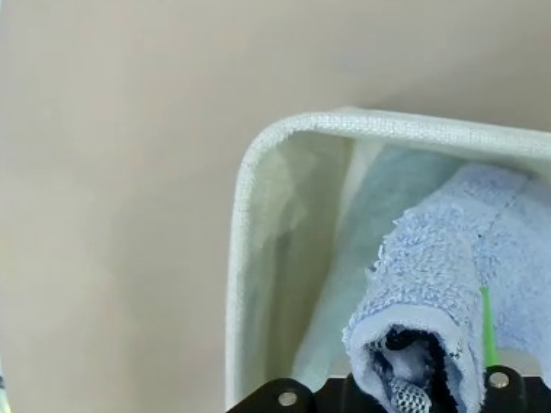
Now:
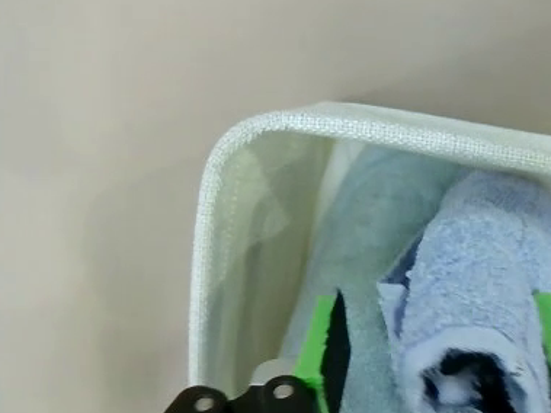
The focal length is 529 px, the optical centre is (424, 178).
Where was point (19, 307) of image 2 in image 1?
[45, 319]
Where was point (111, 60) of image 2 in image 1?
[134, 75]
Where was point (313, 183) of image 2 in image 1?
[334, 187]
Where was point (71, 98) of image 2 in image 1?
[95, 113]
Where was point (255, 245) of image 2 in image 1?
[284, 242]
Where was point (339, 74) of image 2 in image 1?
[356, 83]
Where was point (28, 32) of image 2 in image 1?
[50, 51]
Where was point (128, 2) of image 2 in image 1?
[149, 19]
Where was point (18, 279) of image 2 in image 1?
[44, 292]
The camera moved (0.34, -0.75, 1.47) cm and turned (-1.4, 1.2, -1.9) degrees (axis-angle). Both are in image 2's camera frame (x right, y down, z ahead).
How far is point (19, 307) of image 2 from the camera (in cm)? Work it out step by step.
Same point in image 1: (45, 319)
Lens distortion: too large to triangulate
Depth ≈ 34.1 cm
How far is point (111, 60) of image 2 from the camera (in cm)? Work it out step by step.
Same point in image 1: (134, 75)
Lens distortion: too large to triangulate
Depth ≈ 30.7 cm
